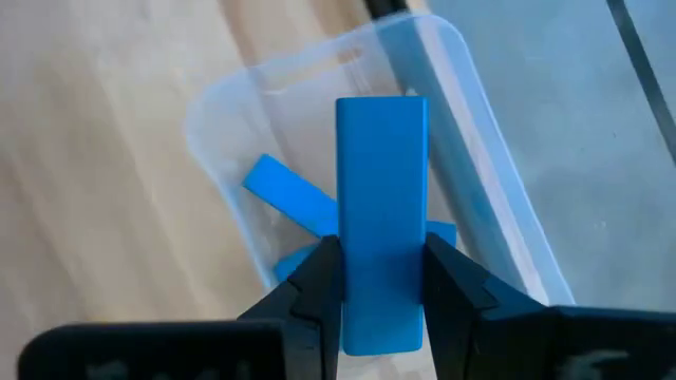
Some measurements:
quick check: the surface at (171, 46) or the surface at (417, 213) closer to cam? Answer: The surface at (417, 213) is nearer.
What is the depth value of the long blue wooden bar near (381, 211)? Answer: 0.092 metres or so.
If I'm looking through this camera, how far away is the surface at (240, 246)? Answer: Its depth is about 0.224 metres.
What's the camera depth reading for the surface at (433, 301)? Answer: Roughly 0.077 metres.
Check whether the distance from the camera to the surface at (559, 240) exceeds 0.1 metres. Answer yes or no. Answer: yes
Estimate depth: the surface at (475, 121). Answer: Around 0.214 metres.
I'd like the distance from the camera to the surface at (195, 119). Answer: Somewhere near 0.224 metres.
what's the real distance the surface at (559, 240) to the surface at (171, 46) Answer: About 0.312 metres, straight-line.
